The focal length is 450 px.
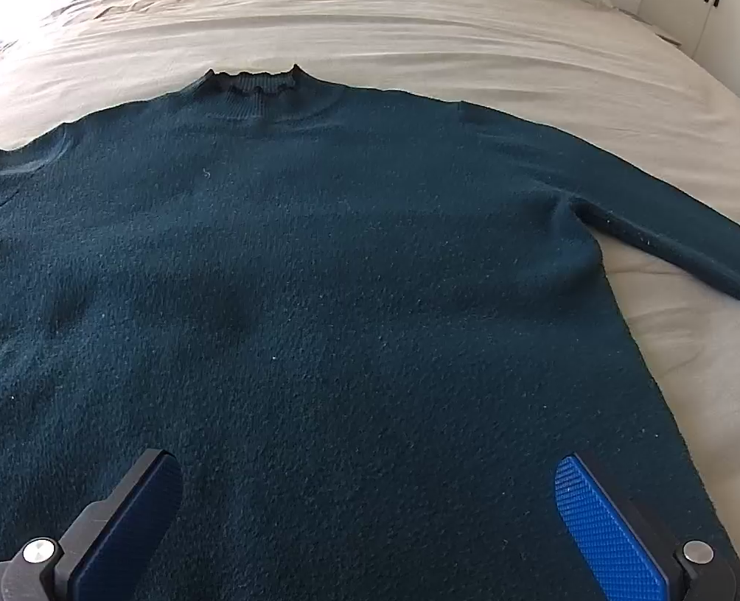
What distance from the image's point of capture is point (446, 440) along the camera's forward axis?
207mm

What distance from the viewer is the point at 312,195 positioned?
1.042 feet

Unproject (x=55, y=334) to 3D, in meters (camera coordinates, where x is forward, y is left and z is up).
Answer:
(0.228, 0.190, -0.018)

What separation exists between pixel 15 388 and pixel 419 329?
235 millimetres

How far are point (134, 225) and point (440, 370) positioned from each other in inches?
9.04

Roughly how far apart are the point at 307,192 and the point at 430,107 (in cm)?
18.7

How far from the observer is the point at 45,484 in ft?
0.554

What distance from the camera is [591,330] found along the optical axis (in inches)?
9.98

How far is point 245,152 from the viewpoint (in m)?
0.355

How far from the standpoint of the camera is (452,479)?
0.637ft

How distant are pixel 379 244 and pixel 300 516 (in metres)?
0.172

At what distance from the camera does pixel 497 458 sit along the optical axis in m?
0.202

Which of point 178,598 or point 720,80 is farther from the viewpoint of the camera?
point 720,80

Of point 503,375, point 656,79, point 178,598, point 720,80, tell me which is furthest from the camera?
point 720,80

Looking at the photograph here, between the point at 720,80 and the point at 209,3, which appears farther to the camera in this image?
the point at 720,80

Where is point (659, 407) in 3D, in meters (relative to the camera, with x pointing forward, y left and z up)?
(0.215, -0.164, -0.058)

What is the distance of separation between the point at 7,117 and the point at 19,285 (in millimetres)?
376

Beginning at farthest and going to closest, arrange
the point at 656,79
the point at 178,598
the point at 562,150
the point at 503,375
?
the point at 656,79, the point at 562,150, the point at 503,375, the point at 178,598

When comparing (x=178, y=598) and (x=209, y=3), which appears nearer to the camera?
(x=178, y=598)

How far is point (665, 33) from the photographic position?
1342 mm

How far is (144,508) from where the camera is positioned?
86 millimetres

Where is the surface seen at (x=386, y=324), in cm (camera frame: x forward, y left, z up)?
(25.0, -0.9, -1.3)

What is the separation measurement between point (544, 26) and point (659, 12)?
50.27 inches
